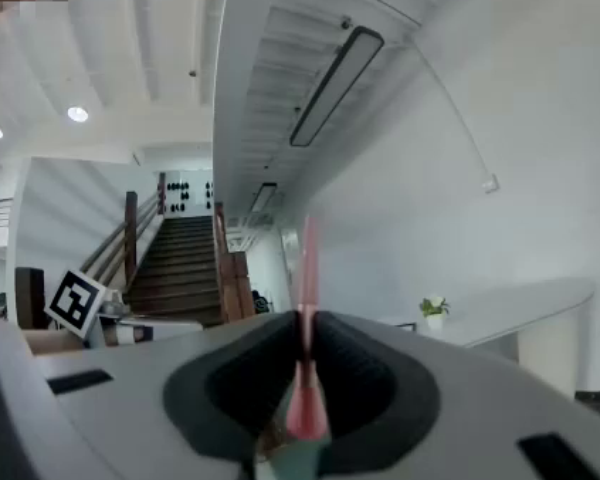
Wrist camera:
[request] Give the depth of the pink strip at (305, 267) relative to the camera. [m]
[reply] I'd estimate 0.116 m.
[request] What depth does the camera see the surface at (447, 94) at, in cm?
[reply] Approximately 101.3 cm.
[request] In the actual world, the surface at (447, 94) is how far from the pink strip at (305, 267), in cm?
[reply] Roughly 162.3 cm.
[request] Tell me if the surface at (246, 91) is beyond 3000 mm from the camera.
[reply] no
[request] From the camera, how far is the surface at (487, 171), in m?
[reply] About 0.928 m.
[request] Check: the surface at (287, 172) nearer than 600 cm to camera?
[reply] yes
